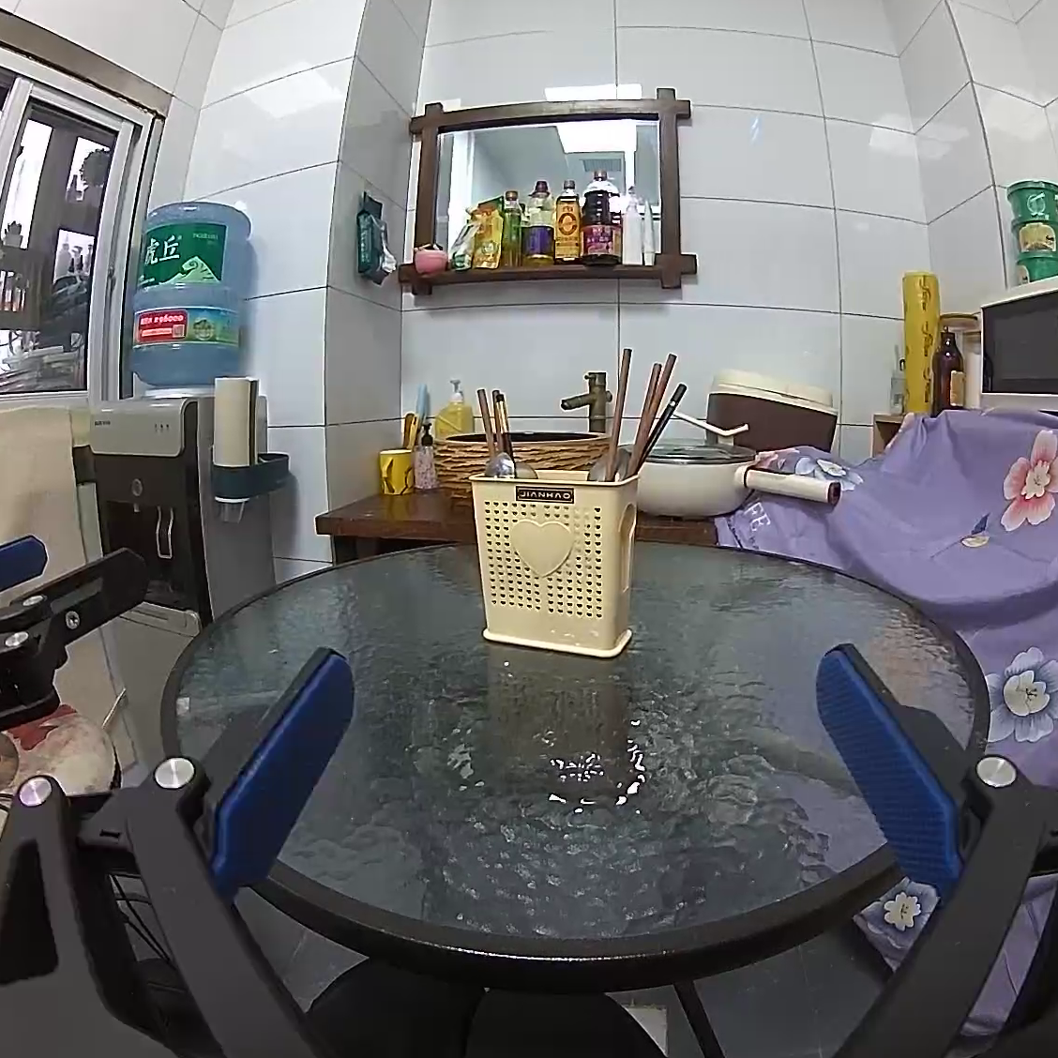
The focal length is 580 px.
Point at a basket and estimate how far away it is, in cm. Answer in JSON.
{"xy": [560, 534], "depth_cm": 49.0}
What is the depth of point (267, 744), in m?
0.080
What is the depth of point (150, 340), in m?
0.893
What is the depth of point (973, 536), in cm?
77.2
